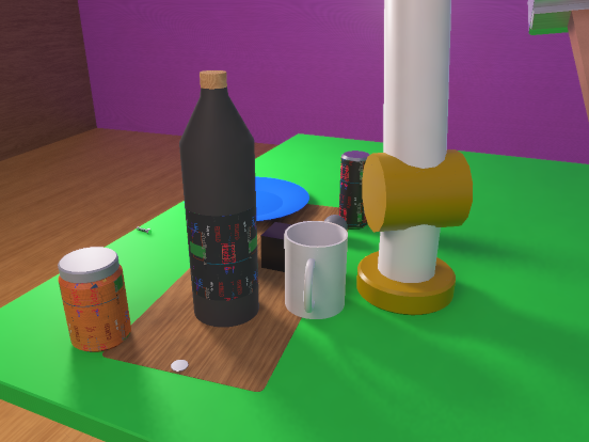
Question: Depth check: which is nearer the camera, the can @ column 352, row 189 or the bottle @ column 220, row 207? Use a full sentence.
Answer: Between the can @ column 352, row 189 and the bottle @ column 220, row 207, the one more in the foreground is the bottle.

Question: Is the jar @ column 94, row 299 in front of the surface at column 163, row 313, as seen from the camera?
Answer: yes

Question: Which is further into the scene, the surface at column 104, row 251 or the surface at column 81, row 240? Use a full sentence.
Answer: Given the surface at column 104, row 251 and the surface at column 81, row 240, the farther one from the lens is the surface at column 81, row 240.

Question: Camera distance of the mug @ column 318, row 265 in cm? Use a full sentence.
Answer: The image puts the mug @ column 318, row 265 at a depth of 65.8 centimetres.

